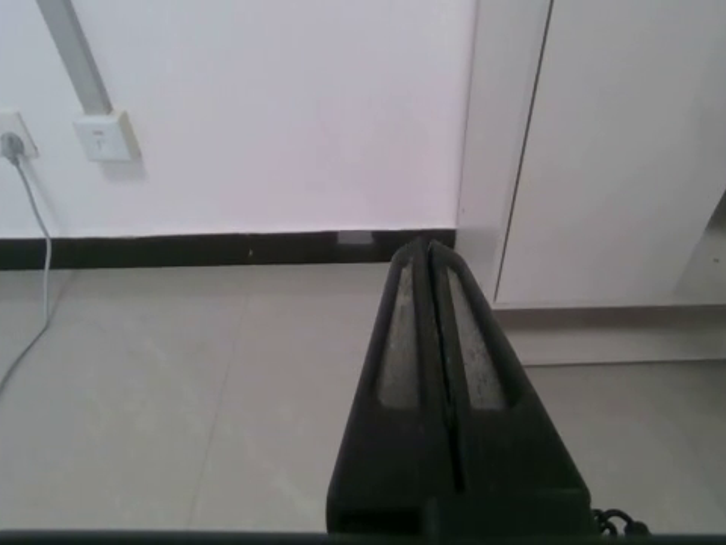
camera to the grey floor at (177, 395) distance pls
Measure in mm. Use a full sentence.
Looking through the camera, the grey floor at (177, 395) is about 735 mm away.
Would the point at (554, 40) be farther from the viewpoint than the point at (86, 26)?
no
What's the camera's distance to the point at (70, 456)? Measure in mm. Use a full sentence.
The estimated depth of the point at (70, 456) from the camera is 675 mm.
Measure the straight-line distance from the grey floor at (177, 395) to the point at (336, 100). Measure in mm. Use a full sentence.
The vector from the grey floor at (177, 395) to the point at (336, 100) has a length of 496 mm.
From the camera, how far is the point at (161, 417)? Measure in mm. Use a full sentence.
The estimated depth of the point at (161, 417) from the camera is 711 mm.
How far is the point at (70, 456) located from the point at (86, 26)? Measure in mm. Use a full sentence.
Between the point at (70, 456) and the point at (86, 26), the distance is 581 mm.
